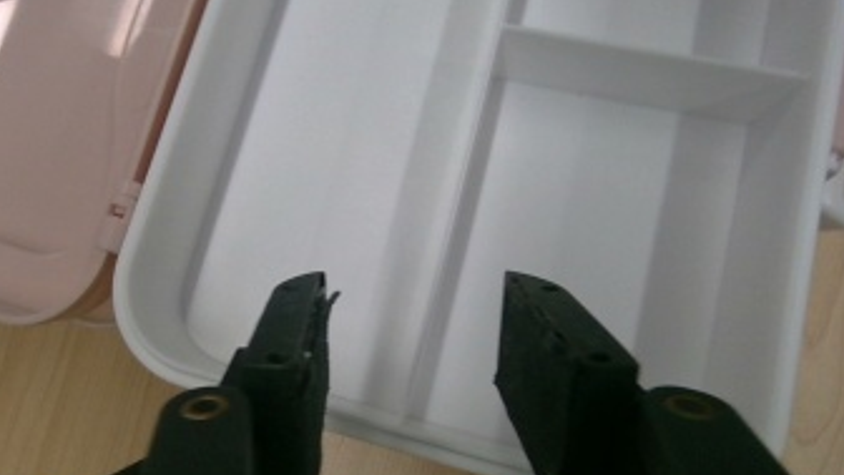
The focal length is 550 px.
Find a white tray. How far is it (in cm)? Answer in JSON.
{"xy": [430, 136], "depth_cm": 17.1}
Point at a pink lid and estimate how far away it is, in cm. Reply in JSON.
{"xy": [1, 84], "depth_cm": 20.2}
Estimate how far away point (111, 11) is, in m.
0.201
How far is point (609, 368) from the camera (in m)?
0.072
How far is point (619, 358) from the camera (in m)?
0.073
